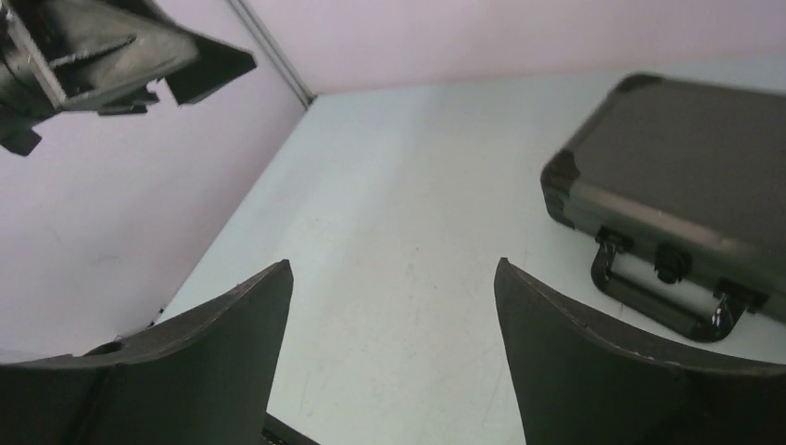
1. How far does the hand need to go straight ahead to be even with the briefcase? Measure in cm. Answer in JSON.
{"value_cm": 21.6}
2. How far off is the handle from the hand's fingertips? Measure in cm. Answer in JSON.
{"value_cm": 39.3}
3. Sideways adjustment for the briefcase? Measure in cm. Answer in JSON. Positive means right.
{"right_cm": 28.2}
